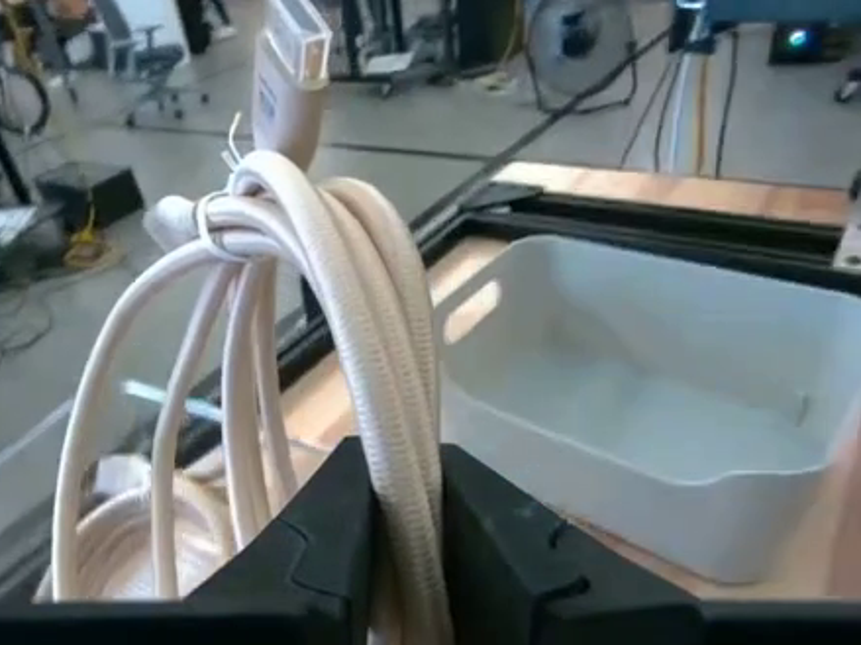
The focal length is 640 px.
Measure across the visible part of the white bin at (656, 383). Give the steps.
Actual size: about 21.1 cm
Edges: (456, 290), (829, 459)
Size in the image = sqrt((829 - 456)^2 + (459 - 290)^2) = 409 px
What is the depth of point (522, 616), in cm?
6.3
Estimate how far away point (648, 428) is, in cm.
36.2
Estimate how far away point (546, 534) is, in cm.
7.2
